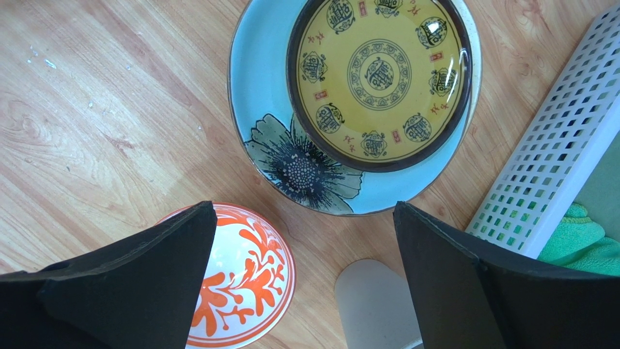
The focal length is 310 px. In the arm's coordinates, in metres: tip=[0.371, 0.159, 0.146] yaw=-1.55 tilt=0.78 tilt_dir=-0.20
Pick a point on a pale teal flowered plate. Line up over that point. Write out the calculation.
Pale teal flowered plate: pixel (339, 190)
Spot straight below the gripper: (282, 182)
Error right in the image: about 0.048 m
Error up in the image: about -0.011 m
Image right, in the arm's axes = (cos(yaw), sin(yaw)) = (cos(-1.55), sin(-1.55)) = (0.021, -1.000)
Image up, in the arm's axes = (-sin(yaw), cos(yaw)) = (1.000, 0.021)
Move = error right * image right + error up * image up = 0.048 * (0.021, -1.000) + (-0.011) * (1.000, 0.021) = (-0.010, -0.048) m
Goal = tip + move = (0.371, 0.159) + (-0.010, -0.048) = (0.361, 0.111) m
Length of the move = sqrt((-0.010)^2 + (-0.048)^2) = 0.049 m
Lined up before the move (within 0.02 m)? 0.049 >= 0.02, so no
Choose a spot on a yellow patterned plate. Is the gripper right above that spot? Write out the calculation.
Yellow patterned plate: pixel (379, 62)
Spot straight below the gripper: (282, 182)
Error right in the image: about 0.081 m
Error up in the image: about 0.090 m
Image right, in the arm's axes = (cos(yaw), sin(yaw)) = (cos(-1.55), sin(-1.55)) = (0.021, -1.000)
Image up, in the arm's axes = (-sin(yaw), cos(yaw)) = (1.000, 0.021)
Move = error right * image right + error up * image up = 0.081 * (0.021, -1.000) + 0.090 * (1.000, 0.021) = (0.092, -0.079) m
Goal = tip + move = (0.371, 0.159) + (0.092, -0.079) = (0.463, 0.080) m
Length of the move = sqrt(0.092^2 + (-0.079)^2) = 0.121 m
Lined up (within 0.02 m)? 0.121 >= 0.02, so no
